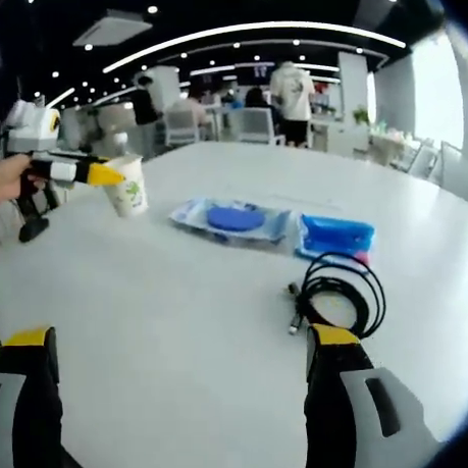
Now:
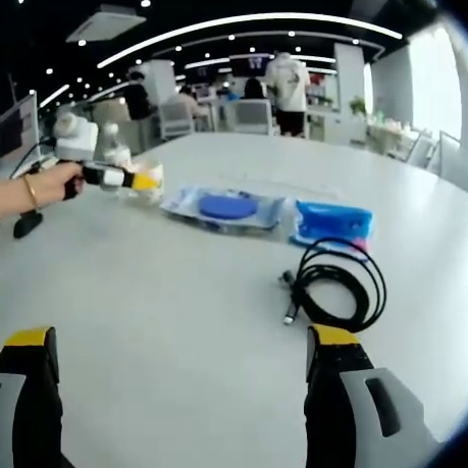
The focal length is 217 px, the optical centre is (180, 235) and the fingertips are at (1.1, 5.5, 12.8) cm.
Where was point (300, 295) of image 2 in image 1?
[304, 306]
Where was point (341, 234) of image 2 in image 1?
[344, 247]
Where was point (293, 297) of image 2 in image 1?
[297, 308]
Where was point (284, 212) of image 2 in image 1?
[290, 225]
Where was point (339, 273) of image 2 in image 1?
[341, 286]
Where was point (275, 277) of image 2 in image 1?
[281, 289]
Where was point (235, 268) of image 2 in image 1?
[242, 280]
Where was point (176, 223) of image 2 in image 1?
[184, 234]
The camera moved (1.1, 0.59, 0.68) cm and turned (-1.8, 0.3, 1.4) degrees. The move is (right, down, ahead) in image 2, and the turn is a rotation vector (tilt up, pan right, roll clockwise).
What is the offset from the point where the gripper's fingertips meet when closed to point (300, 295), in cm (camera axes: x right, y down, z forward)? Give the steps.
In image 1: (304, 306)
Lens distortion: too large to triangulate
Depth by eye ≈ 19.0 cm
Right of the camera ≈ 12.1 cm
Down from the camera ≈ 6.1 cm
From the fingertips = (right, down, depth) - fingertips = (12.1, 6.1, 19.0) - (1.1, 5.5, 12.8) = (11.0, 0.6, 6.2) cm
Between the fingers? no
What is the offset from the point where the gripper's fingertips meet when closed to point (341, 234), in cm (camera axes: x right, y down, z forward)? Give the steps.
In image 1: (344, 247)
Lens distortion: too large to triangulate
Depth by eye ≈ 25.7 cm
Right of the camera ≈ 23.8 cm
Down from the camera ≈ -0.3 cm
From the fingertips = (right, down, depth) - fingertips = (23.8, -0.3, 25.7) - (1.1, 5.5, 12.8) = (22.7, -5.8, 12.9) cm
Between the fingers? no
